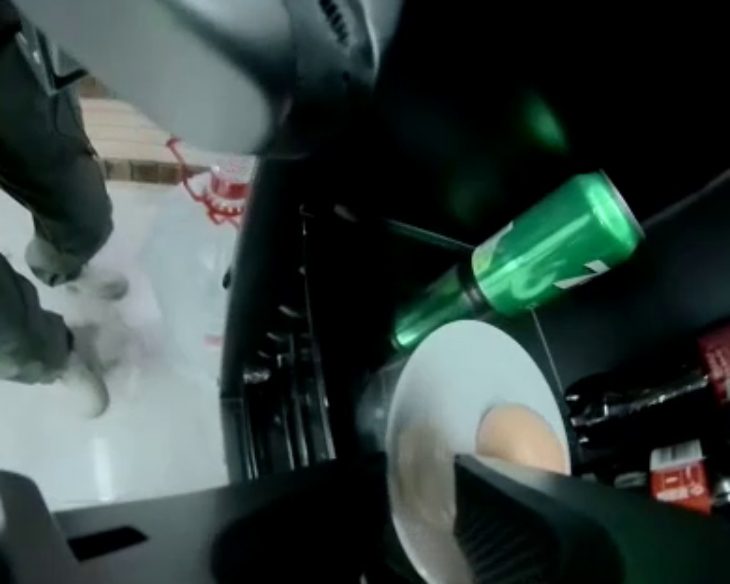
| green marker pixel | not in this picture |
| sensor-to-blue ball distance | not in this picture |
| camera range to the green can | 6.5 inches |
